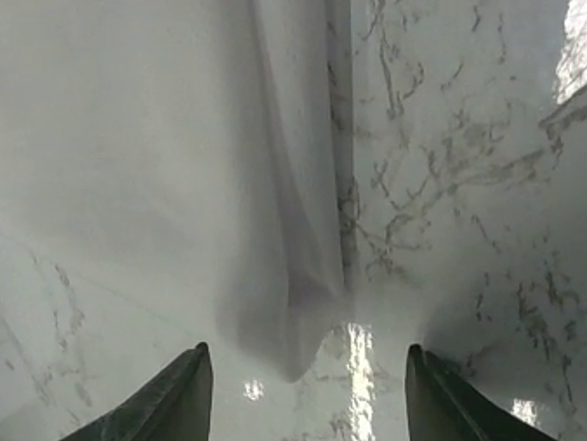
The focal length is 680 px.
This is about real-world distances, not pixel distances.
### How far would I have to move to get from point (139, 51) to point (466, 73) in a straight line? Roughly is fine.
3 in

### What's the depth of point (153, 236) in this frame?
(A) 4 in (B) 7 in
B

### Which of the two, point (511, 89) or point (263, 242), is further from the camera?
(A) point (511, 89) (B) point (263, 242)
B

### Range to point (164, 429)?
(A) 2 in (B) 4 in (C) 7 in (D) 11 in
B

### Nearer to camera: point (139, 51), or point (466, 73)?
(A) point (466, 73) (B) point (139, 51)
A

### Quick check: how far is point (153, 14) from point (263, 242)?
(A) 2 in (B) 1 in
A

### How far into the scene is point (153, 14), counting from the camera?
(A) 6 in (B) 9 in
A

